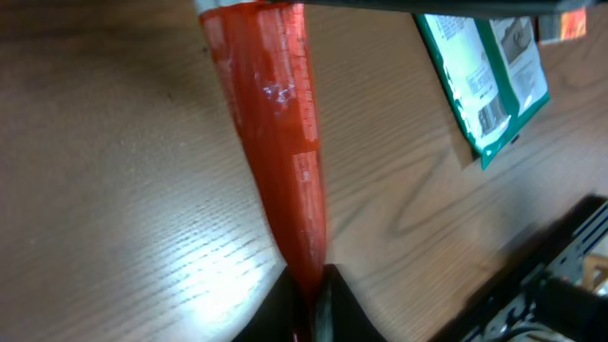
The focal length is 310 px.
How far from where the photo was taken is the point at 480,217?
359 millimetres

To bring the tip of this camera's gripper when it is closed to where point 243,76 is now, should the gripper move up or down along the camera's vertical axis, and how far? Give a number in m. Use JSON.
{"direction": "up", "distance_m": 0.055}

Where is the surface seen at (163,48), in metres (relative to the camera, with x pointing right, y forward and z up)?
(-0.091, 0.195, 0.078)

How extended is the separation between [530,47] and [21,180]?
1.501 ft

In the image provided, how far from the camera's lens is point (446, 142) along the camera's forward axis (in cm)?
31.7

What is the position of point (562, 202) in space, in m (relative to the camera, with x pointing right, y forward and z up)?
(0.365, 0.436, -0.045)

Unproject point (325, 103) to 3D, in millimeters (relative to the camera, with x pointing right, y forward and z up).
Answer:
(15, 250, 55)

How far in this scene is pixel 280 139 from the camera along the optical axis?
7.2 cm

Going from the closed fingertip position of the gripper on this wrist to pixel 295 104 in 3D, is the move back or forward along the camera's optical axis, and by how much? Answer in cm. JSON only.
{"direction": "back", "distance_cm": 2.3}

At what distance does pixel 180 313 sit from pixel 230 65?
0.21 meters

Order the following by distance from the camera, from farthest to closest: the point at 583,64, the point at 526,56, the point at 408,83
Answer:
the point at 583,64
the point at 526,56
the point at 408,83

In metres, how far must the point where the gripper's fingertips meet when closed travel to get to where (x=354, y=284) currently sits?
0.21

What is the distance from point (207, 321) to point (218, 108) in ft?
0.53

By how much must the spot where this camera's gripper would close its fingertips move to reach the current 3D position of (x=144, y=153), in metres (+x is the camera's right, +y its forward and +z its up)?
(-0.104, 0.103, 0.045)

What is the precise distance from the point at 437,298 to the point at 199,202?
0.29 metres

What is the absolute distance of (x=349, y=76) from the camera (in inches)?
10.07

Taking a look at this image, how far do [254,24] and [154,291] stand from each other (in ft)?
0.69

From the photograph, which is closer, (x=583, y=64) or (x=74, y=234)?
(x=74, y=234)

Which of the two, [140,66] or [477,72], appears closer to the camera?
[140,66]

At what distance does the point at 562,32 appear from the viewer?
13.80 inches

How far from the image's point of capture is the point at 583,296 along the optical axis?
339 mm

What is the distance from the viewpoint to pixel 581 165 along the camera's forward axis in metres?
0.44

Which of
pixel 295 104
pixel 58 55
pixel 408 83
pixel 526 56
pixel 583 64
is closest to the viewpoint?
pixel 295 104

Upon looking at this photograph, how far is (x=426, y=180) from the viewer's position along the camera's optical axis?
0.31 m

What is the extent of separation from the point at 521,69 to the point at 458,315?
29.1 cm

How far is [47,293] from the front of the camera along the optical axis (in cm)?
18.7
